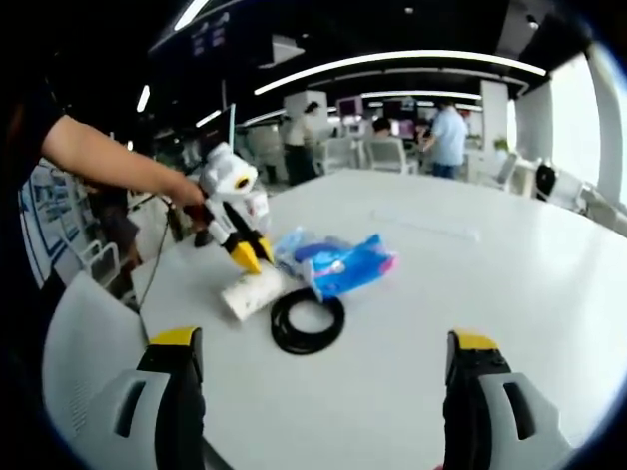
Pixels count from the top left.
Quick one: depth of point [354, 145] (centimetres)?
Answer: Somewhere near 329.8 cm.
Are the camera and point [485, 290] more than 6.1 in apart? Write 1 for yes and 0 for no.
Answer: 1
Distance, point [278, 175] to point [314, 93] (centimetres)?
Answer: Around 232.8 cm, point to point.
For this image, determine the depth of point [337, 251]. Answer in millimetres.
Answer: 322 mm, roughly.
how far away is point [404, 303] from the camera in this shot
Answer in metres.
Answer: 0.278 m, roughly.
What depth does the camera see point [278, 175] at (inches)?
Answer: It's roughly 180.2 in from the lens.
